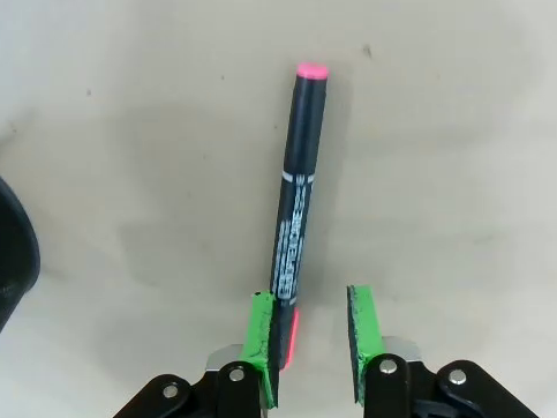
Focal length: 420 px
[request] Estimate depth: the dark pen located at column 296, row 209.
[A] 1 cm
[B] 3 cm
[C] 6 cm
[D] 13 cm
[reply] D
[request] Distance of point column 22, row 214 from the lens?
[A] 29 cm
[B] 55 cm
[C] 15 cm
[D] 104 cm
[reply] C
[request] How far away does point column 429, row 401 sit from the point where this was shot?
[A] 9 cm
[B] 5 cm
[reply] A
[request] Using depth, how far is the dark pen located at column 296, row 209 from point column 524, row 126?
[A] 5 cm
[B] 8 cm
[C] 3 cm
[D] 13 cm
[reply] B
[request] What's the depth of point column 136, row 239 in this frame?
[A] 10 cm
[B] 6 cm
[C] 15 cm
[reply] C
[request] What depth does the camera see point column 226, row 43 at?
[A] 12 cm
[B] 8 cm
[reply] A
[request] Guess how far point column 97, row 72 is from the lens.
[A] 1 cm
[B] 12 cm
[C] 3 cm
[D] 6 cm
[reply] B
